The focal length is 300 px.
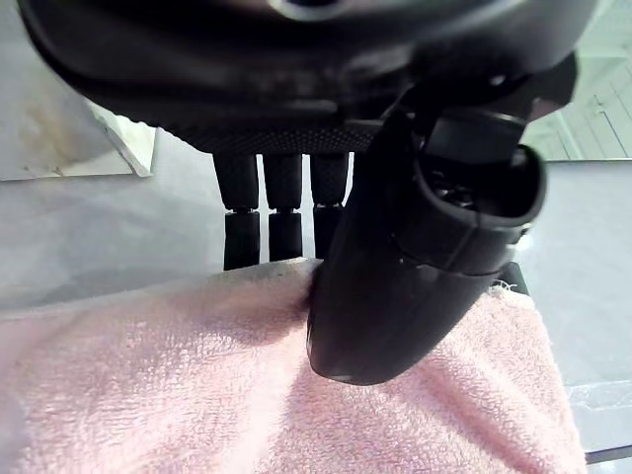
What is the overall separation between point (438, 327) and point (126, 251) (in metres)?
0.215

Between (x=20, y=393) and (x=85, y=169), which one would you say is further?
(x=85, y=169)

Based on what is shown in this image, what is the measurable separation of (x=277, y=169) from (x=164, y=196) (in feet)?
0.484

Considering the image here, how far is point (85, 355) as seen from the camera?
10.0 cm

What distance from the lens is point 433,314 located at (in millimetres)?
66

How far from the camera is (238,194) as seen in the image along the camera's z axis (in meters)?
0.125

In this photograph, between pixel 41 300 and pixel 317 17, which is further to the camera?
pixel 41 300

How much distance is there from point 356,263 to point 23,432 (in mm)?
124

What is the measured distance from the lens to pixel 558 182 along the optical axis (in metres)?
0.246

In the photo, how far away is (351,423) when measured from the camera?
0.333 feet

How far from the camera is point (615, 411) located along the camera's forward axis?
17.8 cm

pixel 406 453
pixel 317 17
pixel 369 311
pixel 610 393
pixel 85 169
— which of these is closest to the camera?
pixel 317 17

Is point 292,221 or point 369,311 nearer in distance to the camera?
point 369,311

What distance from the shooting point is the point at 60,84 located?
150 mm

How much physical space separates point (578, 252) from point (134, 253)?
1.045 ft

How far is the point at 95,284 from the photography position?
0.196 metres

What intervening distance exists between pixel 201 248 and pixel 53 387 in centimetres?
12.0

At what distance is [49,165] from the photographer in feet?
0.677

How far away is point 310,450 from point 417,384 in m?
0.042

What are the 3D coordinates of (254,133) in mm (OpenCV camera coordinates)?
(-17, -25, 65)

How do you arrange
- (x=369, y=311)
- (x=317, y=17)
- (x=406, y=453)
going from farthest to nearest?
(x=406, y=453) → (x=369, y=311) → (x=317, y=17)

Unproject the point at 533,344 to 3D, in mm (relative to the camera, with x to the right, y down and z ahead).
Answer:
(77, 36, 113)

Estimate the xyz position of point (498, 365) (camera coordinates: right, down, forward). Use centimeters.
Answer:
(6.0, 4.1, 10.7)
